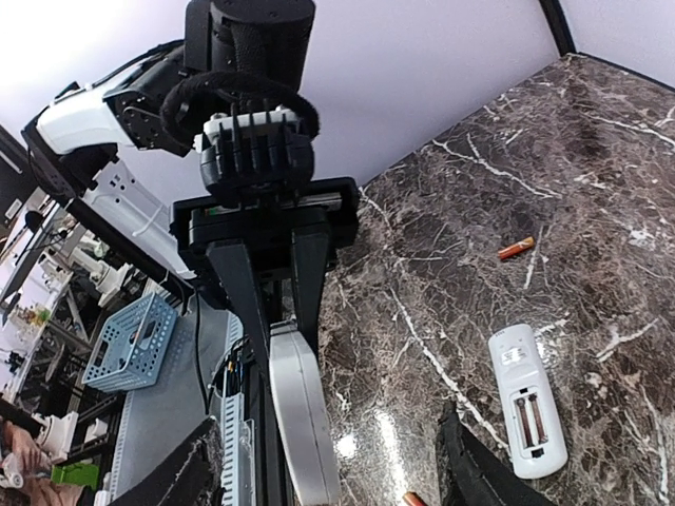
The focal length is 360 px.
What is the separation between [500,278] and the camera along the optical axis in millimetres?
364

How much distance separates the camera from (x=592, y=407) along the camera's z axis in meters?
0.23

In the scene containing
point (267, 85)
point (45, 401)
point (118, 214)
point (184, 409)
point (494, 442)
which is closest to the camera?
point (267, 85)

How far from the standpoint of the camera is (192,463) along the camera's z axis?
70mm

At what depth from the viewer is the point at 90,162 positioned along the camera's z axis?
37.8 centimetres

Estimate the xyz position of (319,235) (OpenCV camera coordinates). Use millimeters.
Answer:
(-4, -9, 175)

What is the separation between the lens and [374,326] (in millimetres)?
437

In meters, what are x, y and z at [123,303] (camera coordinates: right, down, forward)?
(-0.790, 0.191, 1.244)

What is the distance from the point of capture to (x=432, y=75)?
58.1 cm

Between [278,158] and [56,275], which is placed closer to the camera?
[278,158]

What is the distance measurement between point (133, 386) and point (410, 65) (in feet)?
2.84

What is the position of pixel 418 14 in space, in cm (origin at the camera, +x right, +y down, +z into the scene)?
(15.6, -41.2, 51.4)

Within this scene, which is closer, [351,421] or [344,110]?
[351,421]

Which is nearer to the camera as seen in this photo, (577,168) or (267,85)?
(267,85)

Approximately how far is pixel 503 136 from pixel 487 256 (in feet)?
0.76

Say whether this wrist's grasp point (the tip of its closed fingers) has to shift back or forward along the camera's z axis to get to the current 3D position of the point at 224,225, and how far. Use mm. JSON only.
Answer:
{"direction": "forward", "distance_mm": 79}

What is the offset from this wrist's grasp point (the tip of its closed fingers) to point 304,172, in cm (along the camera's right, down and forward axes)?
(-0.8, -7.8, 1.9)

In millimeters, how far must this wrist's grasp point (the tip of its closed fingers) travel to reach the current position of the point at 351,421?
305

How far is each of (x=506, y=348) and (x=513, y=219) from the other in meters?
0.18

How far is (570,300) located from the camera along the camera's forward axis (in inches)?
11.64

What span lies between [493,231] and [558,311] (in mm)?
140

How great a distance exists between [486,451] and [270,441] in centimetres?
40.6

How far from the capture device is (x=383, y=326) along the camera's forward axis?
42.7 cm

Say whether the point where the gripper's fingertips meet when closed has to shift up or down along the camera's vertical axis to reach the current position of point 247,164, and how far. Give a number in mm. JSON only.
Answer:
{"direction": "up", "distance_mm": 78}

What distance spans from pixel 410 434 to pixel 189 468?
30.3 cm

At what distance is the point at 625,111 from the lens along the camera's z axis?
1.189 feet

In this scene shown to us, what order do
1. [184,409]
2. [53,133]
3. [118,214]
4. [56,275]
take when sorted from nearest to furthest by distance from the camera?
[53,133]
[118,214]
[184,409]
[56,275]
